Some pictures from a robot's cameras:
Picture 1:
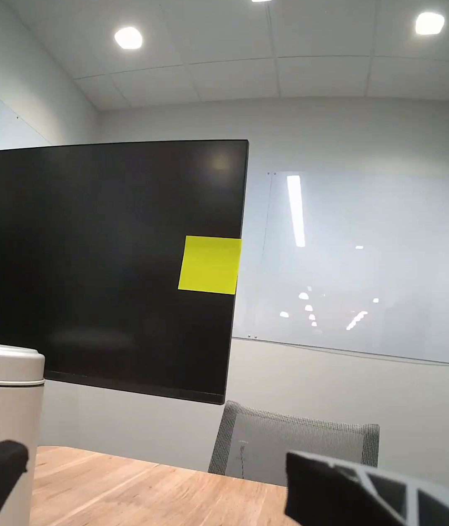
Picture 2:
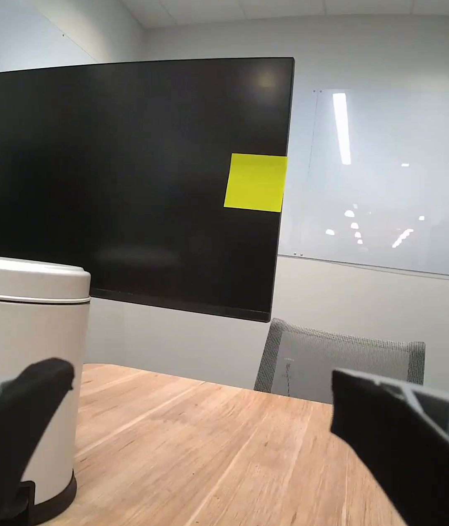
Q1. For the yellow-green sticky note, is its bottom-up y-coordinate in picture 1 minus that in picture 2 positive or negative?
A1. negative

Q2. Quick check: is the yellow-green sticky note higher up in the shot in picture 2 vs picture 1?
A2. yes

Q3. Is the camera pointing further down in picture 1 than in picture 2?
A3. no

